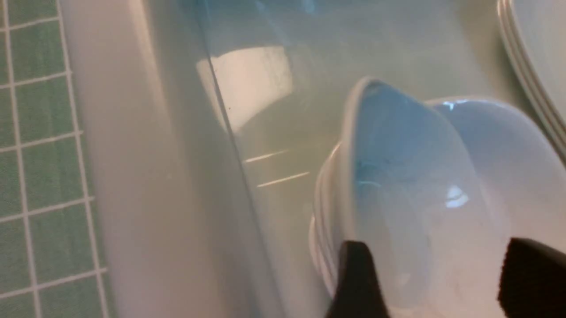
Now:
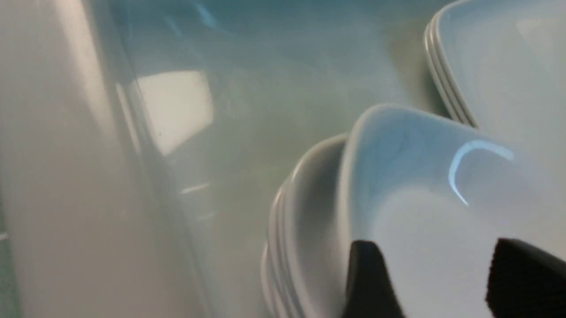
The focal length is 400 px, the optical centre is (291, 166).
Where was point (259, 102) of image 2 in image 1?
[322, 77]
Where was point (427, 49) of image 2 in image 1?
[499, 14]
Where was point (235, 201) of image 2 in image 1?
[295, 170]
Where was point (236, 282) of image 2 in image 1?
[292, 242]
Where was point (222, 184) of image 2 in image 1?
[284, 154]
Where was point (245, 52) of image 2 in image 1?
[311, 29]
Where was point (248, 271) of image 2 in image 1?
[303, 233]
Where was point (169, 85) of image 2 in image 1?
[240, 63]
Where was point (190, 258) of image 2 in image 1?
[253, 218]
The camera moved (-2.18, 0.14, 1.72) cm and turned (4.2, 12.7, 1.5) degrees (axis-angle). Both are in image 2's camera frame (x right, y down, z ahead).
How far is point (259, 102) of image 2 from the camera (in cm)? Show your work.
In image 1: (322, 77)
Lens distortion: small
With the camera's turn undone = (322, 77) rotated by (-4.2, -12.7, -1.5) degrees = (231, 107)
Disparity in x = 231 − 259 = -28 px
Pixels from centre = 231 − 291 = -60 px
Depth = (focal length × move right − pixels from centre × move ahead) / disparity = (400 × (-2.18) − (-60) × 1.72) / (-28) = (-872 − (-103.2)) / (-28) = -768.8 / (-28) = 27.5 cm
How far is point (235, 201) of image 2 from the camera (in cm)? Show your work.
In image 1: (295, 170)
Lens distortion: small
With the camera's turn undone = (295, 170) rotated by (-4.2, -12.7, -1.5) degrees = (205, 201)
Disparity in x = 205 − 235 = -30 px
Pixels from centre = 205 − 291 = -86 px
Depth = (focal length × move right − pixels from centre × move ahead) / disparity = (400 × (-2.18) − (-86) × 1.72) / (-30) = (-872 − (-147.92)) / (-30) = -724.08 / (-30) = 24.1 cm
